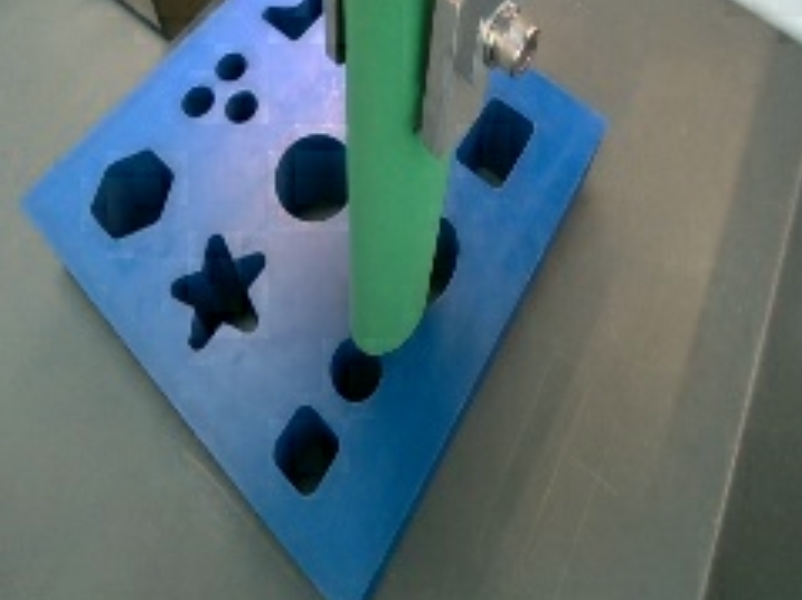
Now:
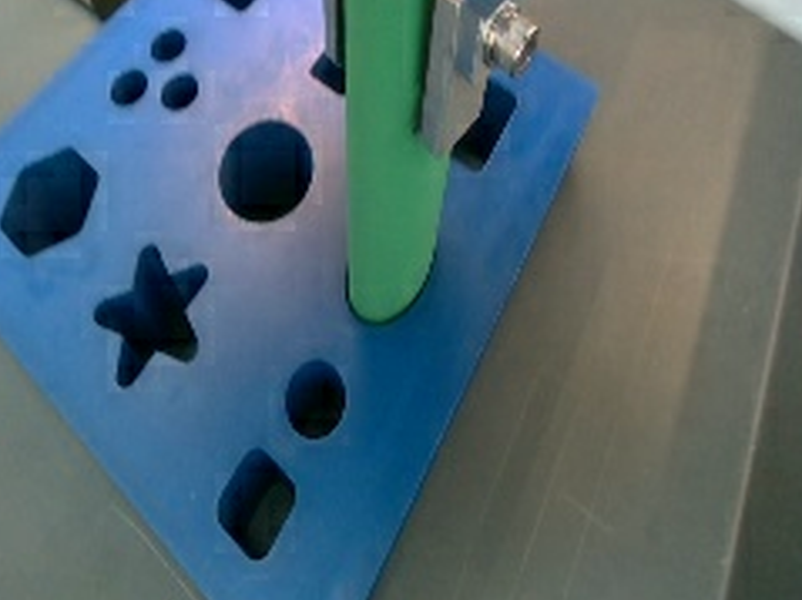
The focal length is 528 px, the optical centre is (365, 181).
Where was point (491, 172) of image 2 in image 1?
[509, 189]
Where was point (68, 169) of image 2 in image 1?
[147, 167]
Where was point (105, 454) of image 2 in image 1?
[182, 403]
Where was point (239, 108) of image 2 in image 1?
[292, 123]
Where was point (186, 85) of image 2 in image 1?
[247, 101]
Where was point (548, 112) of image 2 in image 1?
[561, 136]
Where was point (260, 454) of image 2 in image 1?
[309, 410]
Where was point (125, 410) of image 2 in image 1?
[198, 369]
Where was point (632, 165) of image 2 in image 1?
[639, 187]
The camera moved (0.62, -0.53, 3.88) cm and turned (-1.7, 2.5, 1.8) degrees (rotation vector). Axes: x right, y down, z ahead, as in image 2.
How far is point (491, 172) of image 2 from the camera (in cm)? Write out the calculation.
Same point in image 1: (509, 189)
Lens distortion: small
Without the rotation = (509, 189) rotated by (1.7, -2.5, -1.8) degrees = (484, 169)
Shift in x = 484 - 491 = -7 px, too small to triangulate
Depth by eye ≈ 23.9 cm
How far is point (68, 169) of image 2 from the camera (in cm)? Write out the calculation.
Same point in image 1: (147, 167)
Lens distortion: small
Without the rotation = (147, 167) rotated by (1.7, -2.5, -1.8) degrees = (119, 158)
Shift in x = 119 - 68 = 51 px
Pixels from centre = 119 - 365 = -246 px
Depth = (focal length * move right - pixels from centre * move ahead) / shift = (528 * 0.62 - (-246) * 3.88) / 51 = (327.36 - (-954.48)) / 51 = 1281.84 / 51 = 25.1 cm
